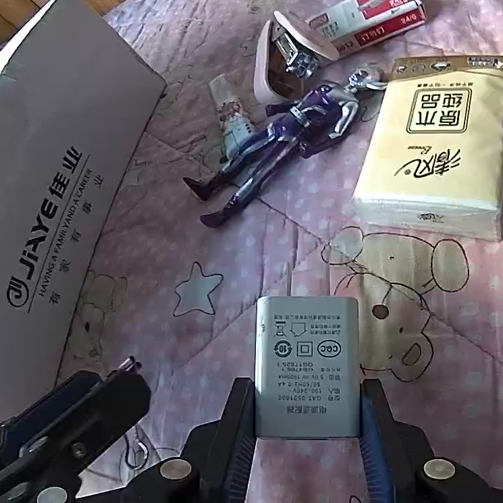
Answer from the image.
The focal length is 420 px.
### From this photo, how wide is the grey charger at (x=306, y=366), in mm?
The grey charger at (x=306, y=366): about 29 millimeters.

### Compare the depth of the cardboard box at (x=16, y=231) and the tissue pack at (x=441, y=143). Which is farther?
The cardboard box, I'd say.

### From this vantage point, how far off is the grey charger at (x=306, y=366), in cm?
The depth is 11.4 centimeters.

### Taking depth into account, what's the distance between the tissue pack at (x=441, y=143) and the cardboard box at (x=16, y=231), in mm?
It's about 222 millimeters.

